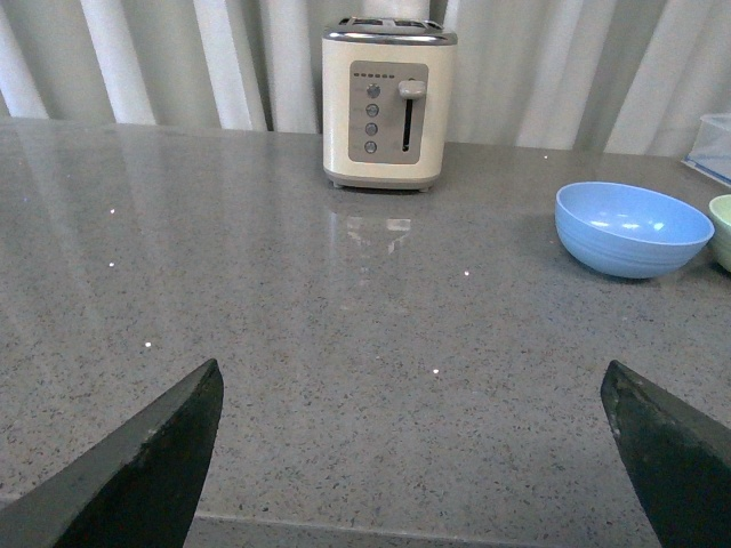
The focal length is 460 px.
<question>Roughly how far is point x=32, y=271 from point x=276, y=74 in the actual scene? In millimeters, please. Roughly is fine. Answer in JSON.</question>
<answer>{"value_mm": 510}</answer>
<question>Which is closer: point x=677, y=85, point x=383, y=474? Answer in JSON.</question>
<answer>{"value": "point x=383, y=474"}</answer>
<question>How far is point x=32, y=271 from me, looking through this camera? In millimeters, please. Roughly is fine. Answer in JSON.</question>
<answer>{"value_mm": 399}</answer>
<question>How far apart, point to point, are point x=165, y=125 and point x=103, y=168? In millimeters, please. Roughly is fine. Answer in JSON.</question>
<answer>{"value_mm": 239}</answer>
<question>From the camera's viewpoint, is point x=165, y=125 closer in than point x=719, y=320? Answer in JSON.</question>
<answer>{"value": false}</answer>
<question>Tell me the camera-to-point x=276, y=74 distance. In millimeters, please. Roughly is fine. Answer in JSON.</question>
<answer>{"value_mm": 755}</answer>
